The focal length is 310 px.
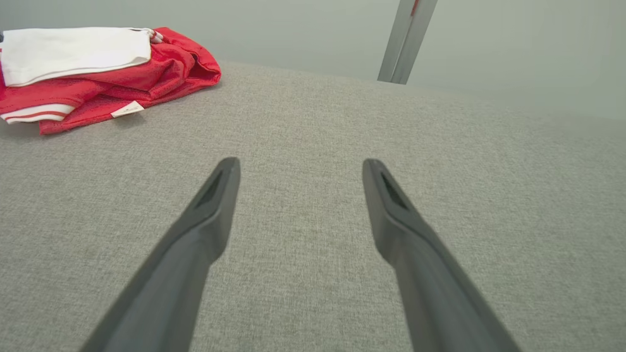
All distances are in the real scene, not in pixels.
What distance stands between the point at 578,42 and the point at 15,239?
996 millimetres

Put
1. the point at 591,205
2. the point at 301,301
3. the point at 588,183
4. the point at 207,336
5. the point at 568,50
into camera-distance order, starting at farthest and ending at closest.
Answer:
the point at 568,50, the point at 588,183, the point at 591,205, the point at 301,301, the point at 207,336

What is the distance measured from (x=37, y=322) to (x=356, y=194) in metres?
0.216

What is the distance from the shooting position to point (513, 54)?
2.337ft

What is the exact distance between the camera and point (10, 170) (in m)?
0.222

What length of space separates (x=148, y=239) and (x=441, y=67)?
2.442 feet

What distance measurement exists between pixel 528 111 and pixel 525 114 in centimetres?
2.5

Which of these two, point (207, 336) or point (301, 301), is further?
point (301, 301)

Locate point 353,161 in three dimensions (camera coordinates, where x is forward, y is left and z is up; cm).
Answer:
(28.1, -3.6, 1.3)

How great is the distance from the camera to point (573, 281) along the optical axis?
0.228 meters

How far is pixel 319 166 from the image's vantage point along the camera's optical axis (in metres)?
0.270

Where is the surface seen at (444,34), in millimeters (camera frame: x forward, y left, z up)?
(686, -295, 318)

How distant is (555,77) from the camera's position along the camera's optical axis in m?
0.745

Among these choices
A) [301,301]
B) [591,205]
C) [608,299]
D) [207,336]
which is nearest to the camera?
[207,336]

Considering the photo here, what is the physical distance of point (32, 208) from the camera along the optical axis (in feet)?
0.658

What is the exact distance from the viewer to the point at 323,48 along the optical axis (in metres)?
0.710

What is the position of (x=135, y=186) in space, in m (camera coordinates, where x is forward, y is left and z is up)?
(0.225, 0.135, -0.008)

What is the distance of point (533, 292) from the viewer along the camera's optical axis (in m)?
0.217

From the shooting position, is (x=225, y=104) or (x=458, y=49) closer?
(x=225, y=104)

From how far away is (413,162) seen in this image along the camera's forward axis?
29.5 cm

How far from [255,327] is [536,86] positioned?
87.7 cm

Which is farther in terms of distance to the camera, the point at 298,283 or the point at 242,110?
the point at 242,110

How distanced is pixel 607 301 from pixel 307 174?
0.228 m
